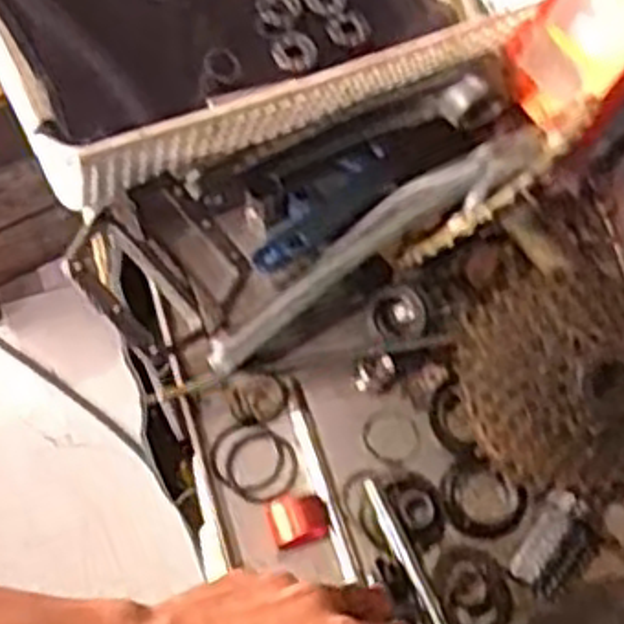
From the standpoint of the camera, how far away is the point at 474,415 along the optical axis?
1.964 ft

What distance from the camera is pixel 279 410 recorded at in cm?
61.6

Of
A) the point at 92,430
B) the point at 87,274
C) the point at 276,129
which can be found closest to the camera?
the point at 87,274

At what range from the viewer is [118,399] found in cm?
153.2

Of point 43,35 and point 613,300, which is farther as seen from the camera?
point 43,35

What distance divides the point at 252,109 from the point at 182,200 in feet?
0.234

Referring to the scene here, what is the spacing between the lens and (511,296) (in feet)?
1.997

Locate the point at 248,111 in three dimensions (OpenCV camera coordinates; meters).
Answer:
(-0.036, -0.113, 0.601)

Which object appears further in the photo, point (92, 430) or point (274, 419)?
point (92, 430)

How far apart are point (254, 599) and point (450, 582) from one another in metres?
0.162

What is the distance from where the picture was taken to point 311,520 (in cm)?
56.9

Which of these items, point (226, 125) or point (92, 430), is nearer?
point (226, 125)

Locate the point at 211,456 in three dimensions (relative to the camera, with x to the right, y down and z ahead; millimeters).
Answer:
(-58, 83, 606)

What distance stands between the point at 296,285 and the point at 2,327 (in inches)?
41.63

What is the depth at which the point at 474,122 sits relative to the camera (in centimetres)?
67.8

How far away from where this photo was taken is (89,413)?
153.1 centimetres

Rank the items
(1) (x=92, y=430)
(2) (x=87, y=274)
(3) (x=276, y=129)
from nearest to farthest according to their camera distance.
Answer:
(2) (x=87, y=274) < (3) (x=276, y=129) < (1) (x=92, y=430)

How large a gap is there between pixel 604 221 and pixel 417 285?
12.1 cm

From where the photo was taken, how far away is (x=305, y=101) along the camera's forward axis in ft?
2.056

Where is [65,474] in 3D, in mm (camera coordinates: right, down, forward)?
(-361, 238, 1527)

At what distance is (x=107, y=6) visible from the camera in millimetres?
694

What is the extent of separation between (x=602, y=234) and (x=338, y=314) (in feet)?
0.547

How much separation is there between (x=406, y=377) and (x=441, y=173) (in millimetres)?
120
